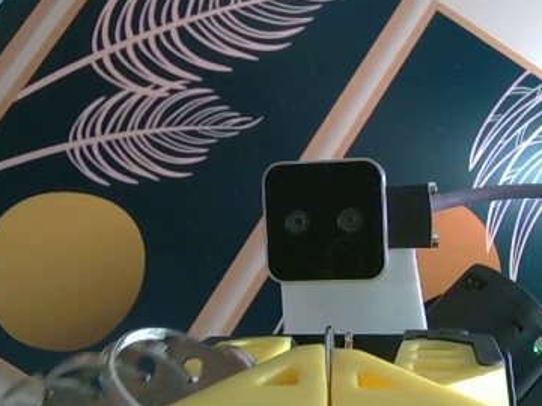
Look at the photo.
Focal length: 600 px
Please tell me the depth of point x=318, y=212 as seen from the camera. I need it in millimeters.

205 millimeters

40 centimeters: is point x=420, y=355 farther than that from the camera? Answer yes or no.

no

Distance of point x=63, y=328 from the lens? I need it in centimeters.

68.9 centimeters

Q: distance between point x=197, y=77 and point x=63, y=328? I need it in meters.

0.320 meters

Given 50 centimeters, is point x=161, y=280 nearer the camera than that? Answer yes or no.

no

